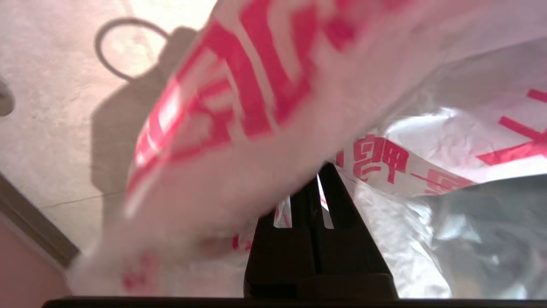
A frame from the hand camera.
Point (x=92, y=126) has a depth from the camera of 36.6 centimeters.
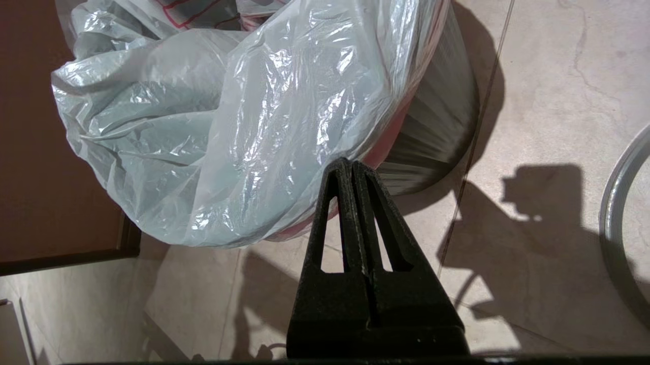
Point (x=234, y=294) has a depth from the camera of 53.7 centimeters.
